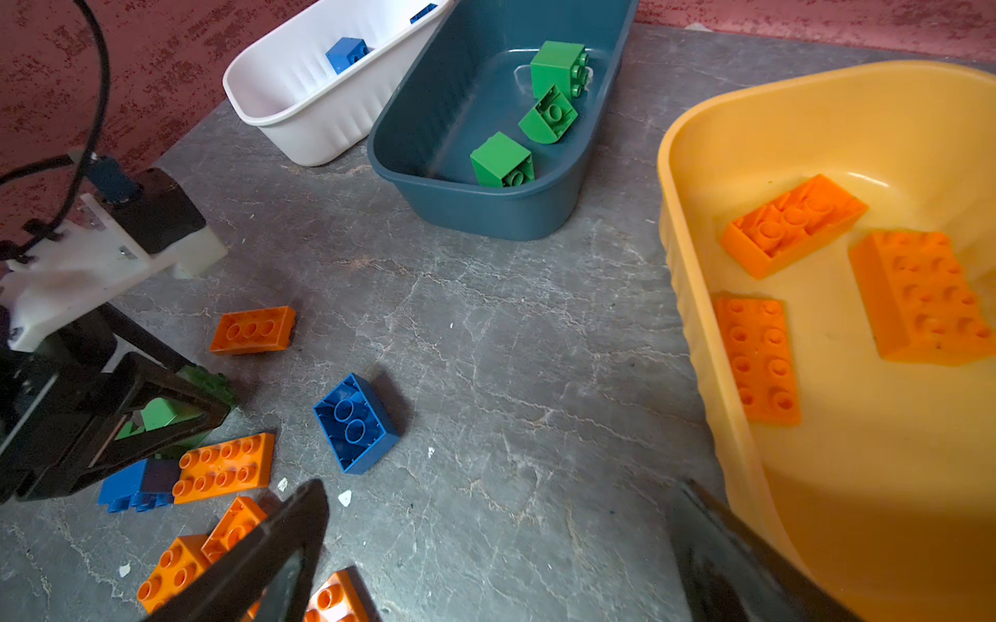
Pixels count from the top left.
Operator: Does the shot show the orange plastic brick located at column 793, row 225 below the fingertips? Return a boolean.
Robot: false
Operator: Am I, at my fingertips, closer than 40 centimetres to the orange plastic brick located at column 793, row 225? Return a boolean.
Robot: true
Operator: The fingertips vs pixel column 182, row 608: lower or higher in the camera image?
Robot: higher
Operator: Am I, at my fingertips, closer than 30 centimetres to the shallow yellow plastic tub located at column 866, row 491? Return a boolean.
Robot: true
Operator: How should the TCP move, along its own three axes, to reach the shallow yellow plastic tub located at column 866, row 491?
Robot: right 17.5 centimetres; down 5.9 centimetres; forward 4.4 centimetres
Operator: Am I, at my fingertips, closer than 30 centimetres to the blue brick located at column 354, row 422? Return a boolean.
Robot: true
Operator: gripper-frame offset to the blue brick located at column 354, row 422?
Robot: left 8.2 centimetres; down 7.2 centimetres; forward 10.1 centimetres
